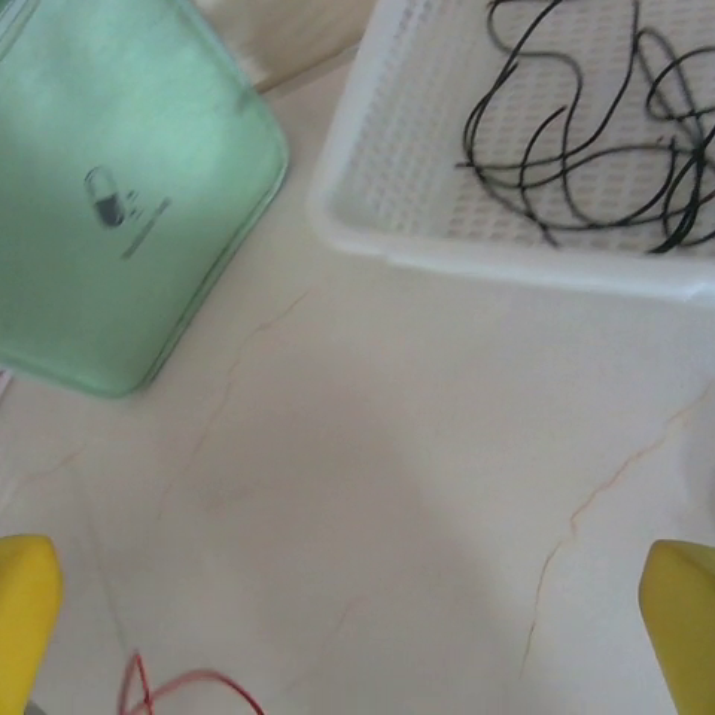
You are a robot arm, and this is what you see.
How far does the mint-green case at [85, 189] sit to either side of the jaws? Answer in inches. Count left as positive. +6.5
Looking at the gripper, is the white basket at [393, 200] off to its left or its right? right
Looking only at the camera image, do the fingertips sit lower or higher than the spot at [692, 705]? higher
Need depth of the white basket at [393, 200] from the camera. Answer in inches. 14.9
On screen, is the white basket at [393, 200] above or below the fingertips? above
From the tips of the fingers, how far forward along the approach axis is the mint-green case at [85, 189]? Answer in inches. 11.9
